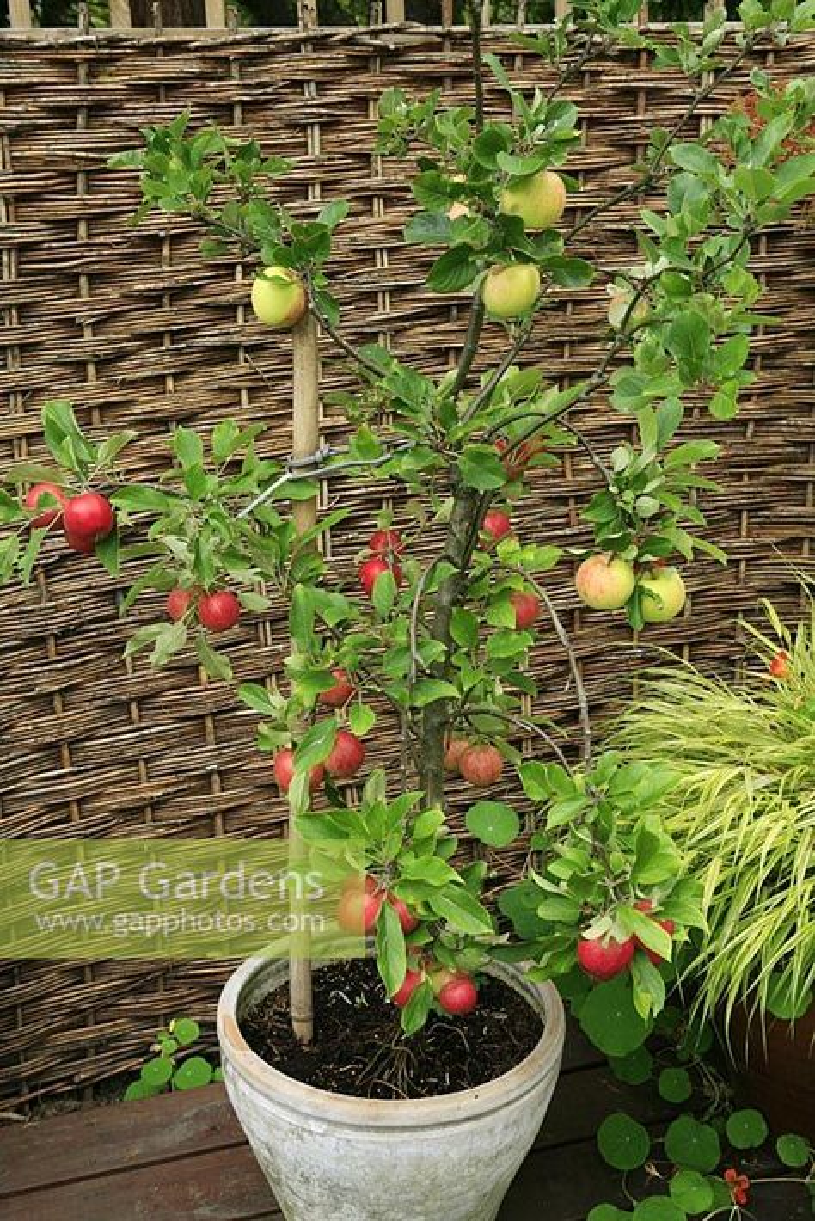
The green leaf at (x=391, y=950) length in feet?
=> 0.3
Between the wooden stake at (x=305, y=520) and the green leaf at (x=391, y=950), which is nearer the lens?
=> green leaf
Give me the longest visible dimension of the pot rim at (x=394, y=1106). In feet, please.
=> 1.3
